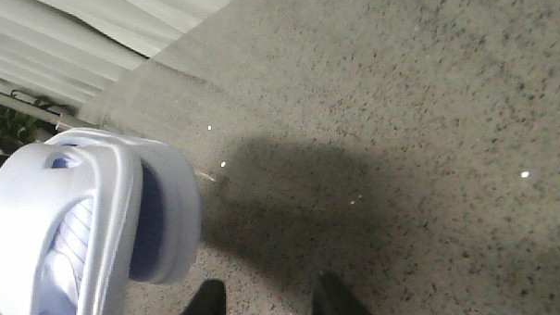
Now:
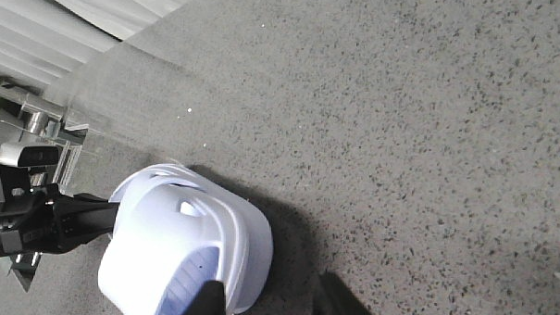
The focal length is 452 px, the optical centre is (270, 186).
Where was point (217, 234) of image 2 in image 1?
moved
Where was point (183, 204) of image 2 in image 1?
moved
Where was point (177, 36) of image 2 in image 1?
[198, 52]
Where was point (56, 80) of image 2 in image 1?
[91, 98]
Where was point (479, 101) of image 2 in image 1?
[510, 117]
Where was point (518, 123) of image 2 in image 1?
[556, 142]
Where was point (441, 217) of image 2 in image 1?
[468, 250]
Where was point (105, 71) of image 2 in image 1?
[133, 89]
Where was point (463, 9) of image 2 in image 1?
[489, 13]
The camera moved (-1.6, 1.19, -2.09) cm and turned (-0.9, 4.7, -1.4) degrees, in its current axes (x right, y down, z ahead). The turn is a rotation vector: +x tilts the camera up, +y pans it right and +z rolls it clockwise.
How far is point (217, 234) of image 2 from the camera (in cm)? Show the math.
Same point in image 1: it moved, so can't triangulate
Depth by eye ≈ 26.4 cm
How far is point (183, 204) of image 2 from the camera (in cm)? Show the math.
Same point in image 1: it moved, so can't triangulate
Depth by eye ≈ 30.2 cm
